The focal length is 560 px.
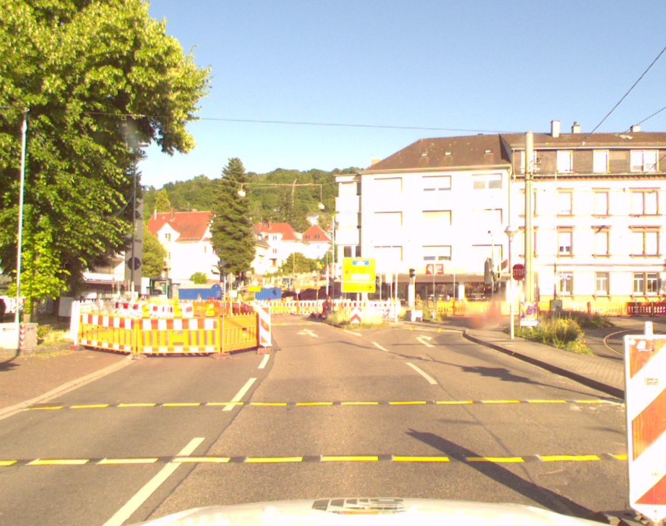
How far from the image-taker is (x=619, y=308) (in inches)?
1538

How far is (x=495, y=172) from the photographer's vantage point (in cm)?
4671

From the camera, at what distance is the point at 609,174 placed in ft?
149

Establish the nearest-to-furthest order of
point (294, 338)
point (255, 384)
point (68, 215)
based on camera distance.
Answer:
1. point (255, 384)
2. point (68, 215)
3. point (294, 338)

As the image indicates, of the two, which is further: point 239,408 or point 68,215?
point 68,215

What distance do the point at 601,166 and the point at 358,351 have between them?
38.7 m

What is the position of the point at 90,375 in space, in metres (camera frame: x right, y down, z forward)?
(-4.83, 2.25, 11.31)

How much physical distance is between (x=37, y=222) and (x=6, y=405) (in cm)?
919

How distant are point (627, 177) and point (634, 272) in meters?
7.76

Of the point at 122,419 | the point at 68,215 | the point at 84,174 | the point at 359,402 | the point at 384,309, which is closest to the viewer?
the point at 122,419

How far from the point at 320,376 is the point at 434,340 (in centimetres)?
954

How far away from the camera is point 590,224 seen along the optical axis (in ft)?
149

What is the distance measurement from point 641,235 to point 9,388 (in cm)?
4734

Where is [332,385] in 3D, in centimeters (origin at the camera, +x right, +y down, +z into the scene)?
(1, 207, 945)

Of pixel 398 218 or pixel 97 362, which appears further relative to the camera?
pixel 398 218

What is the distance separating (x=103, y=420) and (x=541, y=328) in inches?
595

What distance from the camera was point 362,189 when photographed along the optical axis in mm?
49555

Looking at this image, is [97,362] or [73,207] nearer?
[97,362]

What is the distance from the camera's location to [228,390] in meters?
9.11

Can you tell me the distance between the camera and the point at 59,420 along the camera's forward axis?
23.7 feet

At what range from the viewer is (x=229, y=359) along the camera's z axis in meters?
13.8

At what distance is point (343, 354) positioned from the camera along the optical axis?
1458 centimetres

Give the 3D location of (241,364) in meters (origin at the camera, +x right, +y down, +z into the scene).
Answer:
(-2.04, 2.28, 12.62)
